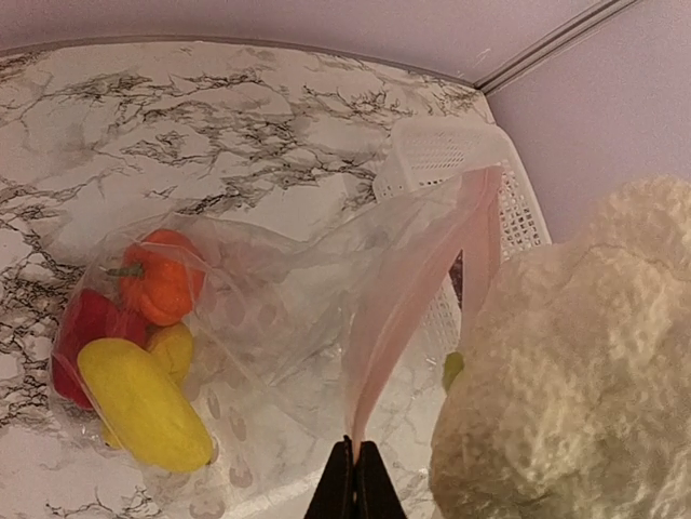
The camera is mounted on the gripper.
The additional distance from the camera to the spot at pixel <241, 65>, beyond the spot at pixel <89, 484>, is 182 millimetres.
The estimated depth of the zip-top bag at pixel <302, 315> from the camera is 377 millimetres.
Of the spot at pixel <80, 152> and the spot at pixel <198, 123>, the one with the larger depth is the spot at pixel <198, 123>.
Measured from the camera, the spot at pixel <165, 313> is 265 millimetres away.
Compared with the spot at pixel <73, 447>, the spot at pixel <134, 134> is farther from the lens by 91 millimetres.
